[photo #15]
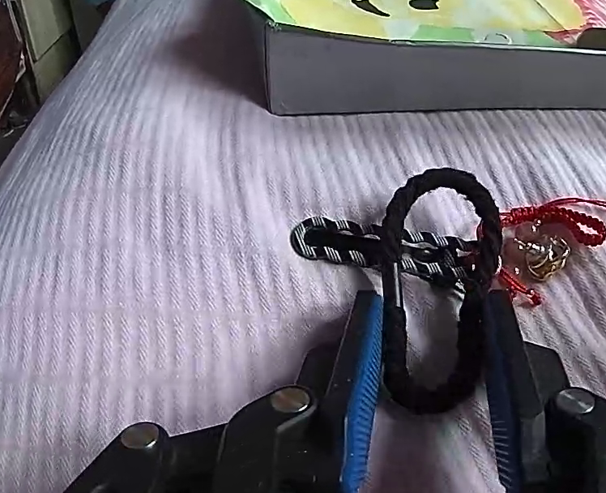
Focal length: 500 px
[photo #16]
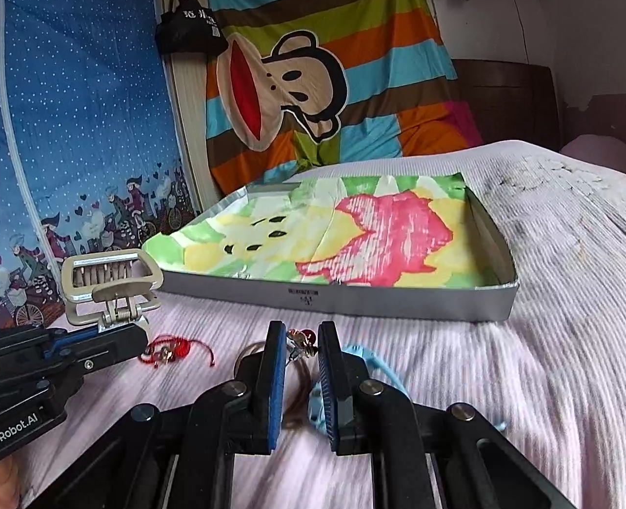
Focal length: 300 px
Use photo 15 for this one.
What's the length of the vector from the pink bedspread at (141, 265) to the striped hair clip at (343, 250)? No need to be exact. 55mm
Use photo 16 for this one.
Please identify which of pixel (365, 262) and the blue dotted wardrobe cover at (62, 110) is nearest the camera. pixel (365, 262)
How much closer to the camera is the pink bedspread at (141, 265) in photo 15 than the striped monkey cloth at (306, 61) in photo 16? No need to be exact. 1222mm
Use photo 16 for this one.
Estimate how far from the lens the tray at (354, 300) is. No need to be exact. 217mm
